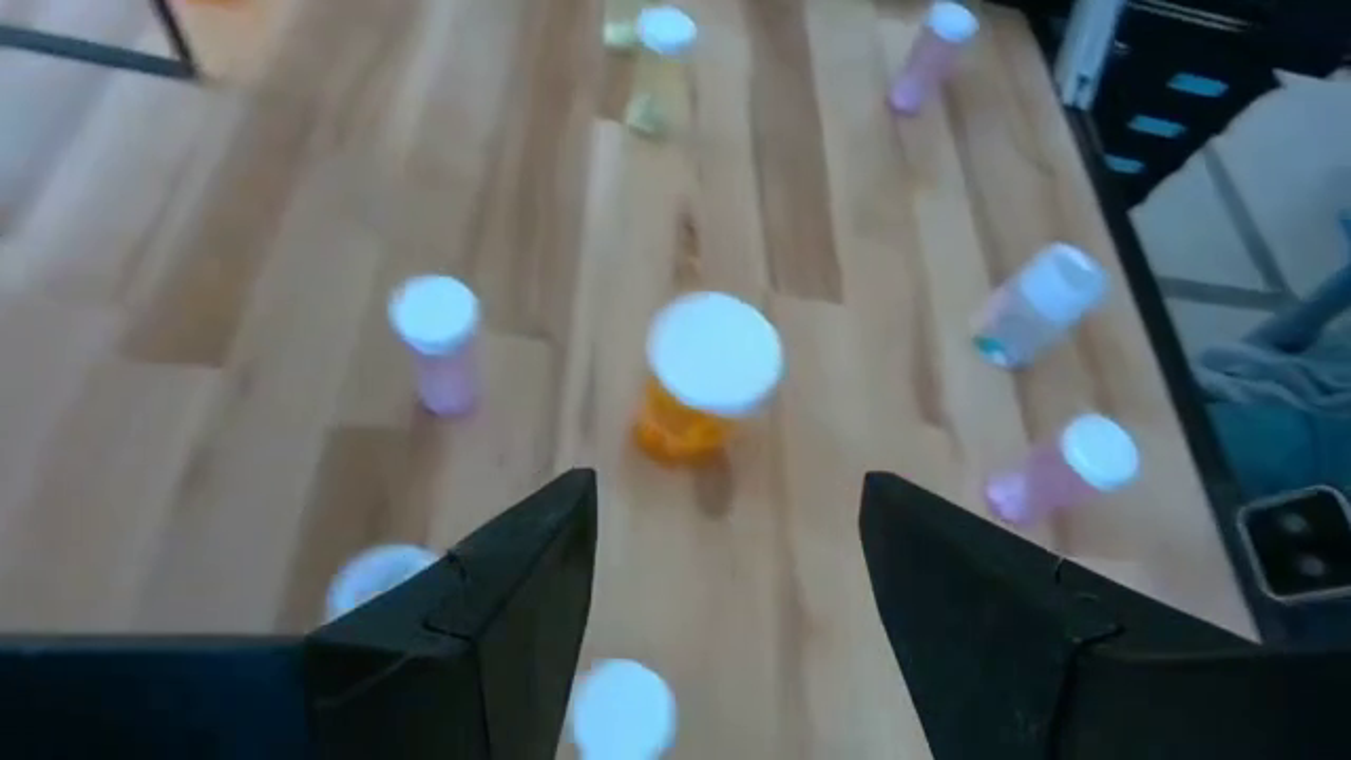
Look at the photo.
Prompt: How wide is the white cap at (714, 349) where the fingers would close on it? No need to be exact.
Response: 0.05 metres.

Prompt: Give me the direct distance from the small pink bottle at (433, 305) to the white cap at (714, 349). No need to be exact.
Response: 0.09 metres.

